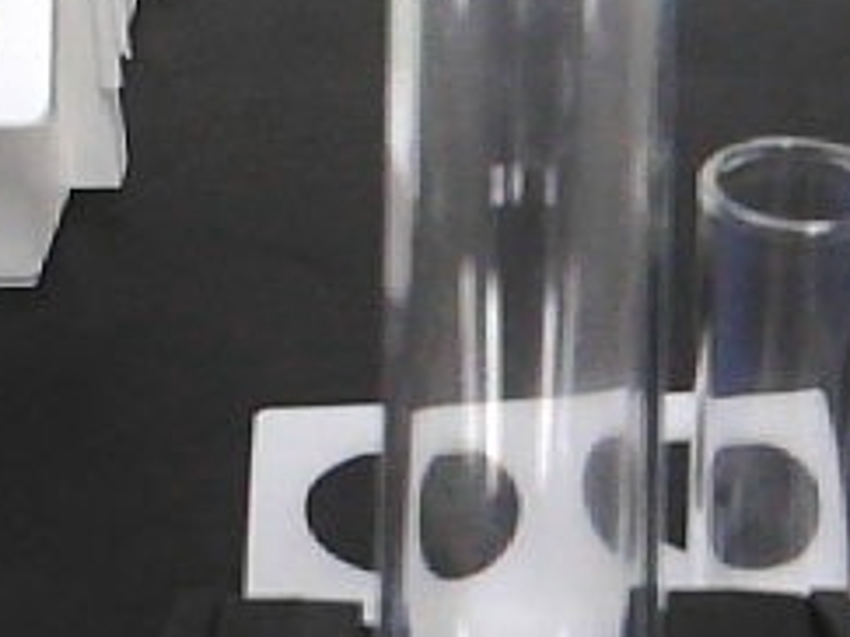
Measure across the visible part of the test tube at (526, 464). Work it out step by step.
True size ≈ 1.7 cm
Edge pixels: (382, 462), (648, 467)
Apparent size = sqrt((648 - 382)^2 + (467 - 462)^2) = 266 px
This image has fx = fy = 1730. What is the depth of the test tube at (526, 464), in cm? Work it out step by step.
Depth = focal length * true size / apparent size = 1730 * 1.7 / 266 = 11.1 cm
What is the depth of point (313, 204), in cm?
42.7
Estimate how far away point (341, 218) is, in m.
0.421
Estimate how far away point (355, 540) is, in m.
0.182
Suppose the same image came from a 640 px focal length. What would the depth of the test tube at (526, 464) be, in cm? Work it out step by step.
Depth = focal length * true size / apparent size = 640 * 1.7 / 266 = 4.1 cm
